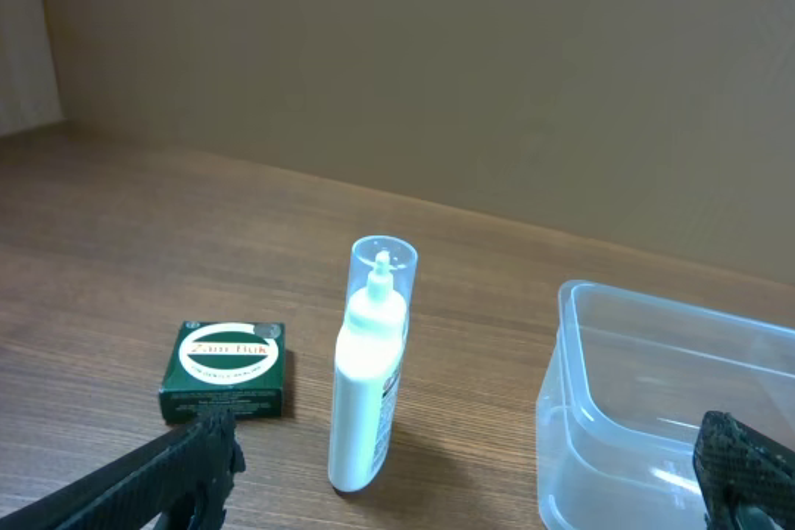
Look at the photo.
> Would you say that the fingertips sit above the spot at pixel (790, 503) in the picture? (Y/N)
Y.
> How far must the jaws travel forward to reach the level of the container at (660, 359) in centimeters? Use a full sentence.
Projected onto the approach axis, the distance from the fingertips to the container at (660, 359) comes to 19.6 cm.
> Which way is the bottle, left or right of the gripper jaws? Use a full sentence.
The lateral correction needed for the bottle is to the left.
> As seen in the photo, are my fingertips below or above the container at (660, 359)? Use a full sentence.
In the photo, the fingertips are below the container at (660, 359).
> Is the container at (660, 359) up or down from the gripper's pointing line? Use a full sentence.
In the gripper's own frame, pointing straight at the container at (660, 359) requires the gripper to move down.
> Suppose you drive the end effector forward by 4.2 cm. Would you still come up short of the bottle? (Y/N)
Y
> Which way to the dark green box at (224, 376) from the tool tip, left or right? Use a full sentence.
For alignment with the dark green box, the direction of travel is left.
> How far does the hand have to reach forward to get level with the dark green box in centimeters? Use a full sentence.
The along-axis distance from the fingertips to the dark green box works out to 14.8 cm.
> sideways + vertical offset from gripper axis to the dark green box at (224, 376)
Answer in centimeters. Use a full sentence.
The sideways and vertical offset from the gripper's axis to the dark green box at (224, 376) is 14.1 cm left and 10.6 cm down.
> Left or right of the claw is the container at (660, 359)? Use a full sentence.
The container at (660, 359) is positioned to the gripper's right.
